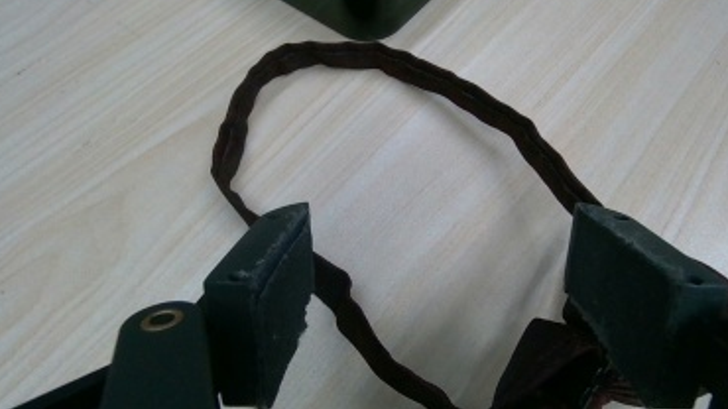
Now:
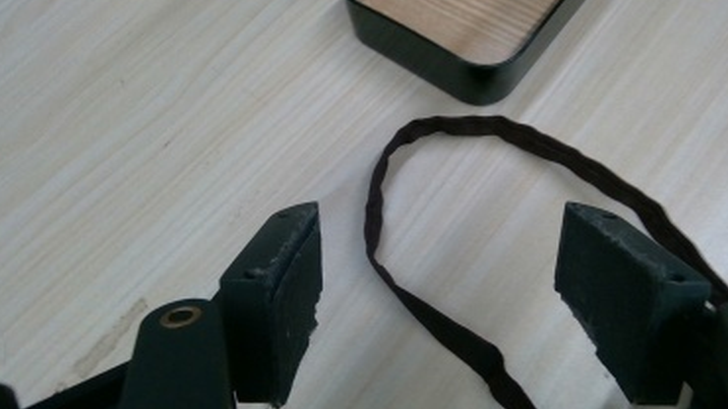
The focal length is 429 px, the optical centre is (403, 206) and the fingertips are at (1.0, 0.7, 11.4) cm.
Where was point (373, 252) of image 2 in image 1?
[229, 179]
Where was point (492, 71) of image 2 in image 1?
[374, 0]
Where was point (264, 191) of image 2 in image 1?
[121, 120]
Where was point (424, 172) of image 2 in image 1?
[297, 103]
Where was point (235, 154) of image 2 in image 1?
[95, 83]
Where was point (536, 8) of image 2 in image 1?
out of view
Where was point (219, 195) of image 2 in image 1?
[70, 123]
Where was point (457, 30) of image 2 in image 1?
out of view
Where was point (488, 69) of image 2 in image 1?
out of view
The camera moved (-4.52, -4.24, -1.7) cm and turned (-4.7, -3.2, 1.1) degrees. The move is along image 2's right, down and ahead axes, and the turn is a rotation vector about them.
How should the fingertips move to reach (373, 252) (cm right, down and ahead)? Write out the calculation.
Match in image 1: (229, 179)
Lens distortion: small
Corrected for the turn = (229, 179) rotated by (4.7, 3.2, -1.1) degrees = (254, 147)
Parallax in x = 254 - 373 = -119 px
Pixels from centre = 254 - 403 = -149 px
Depth = (focal length * move right - pixels from centre * move ahead) / parallax = (429 * (-4.52) - (-149) * (-1.7)) / (-119) = (-1939.08 - 253.3) / (-119) = -2192.38 / (-119) = 18.4 cm
Right of the camera = (x - centre x) * depth / focal length = (373 - 403) * 18.4 / 429 = -1.3 cm
Down from the camera = (y - centre y) * depth / focal length = (252 - 206) * 18.4 / 429 = 2.0 cm
From the fingertips = (right, down, depth) - fingertips = (-1.3, 2.0, 18.4) - (1.0, 0.7, 11.4) = (-2.3, 1.3, 7.0) cm
Is that point where the fingertips would close? no
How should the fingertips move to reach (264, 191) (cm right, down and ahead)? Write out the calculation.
Match in image 1: (121, 120)
Lens distortion: small
Corrected for the turn = (121, 120) rotated by (4.7, 3.2, -1.1) degrees = (147, 92)
Parallax in x = 147 - 264 = -117 px
Pixels from centre = 147 - 403 = -256 px
Depth = (focal length * move right - pixels from centre * move ahead) / parallax = (429 * (-4.52) - (-256) * (-1.7)) / (-117) = (-1939.08 - 435.2) / (-117) = -2374.28 / (-117) = 20.3 cm
Right of the camera = (x - centre x) * depth / focal length = (264 - 403) * 20.3 / 429 = -6.6 cm
Down from the camera = (y - centre y) * depth / focal length = (191 - 206) * 20.3 / 429 = -0.7 cm
From the fingertips = (right, down, depth) - fingertips = (-6.6, -0.7, 20.3) - (1.0, 0.7, 11.4) = (-7.6, -1.4, 8.9) cm
Is that point where the fingertips would close? no
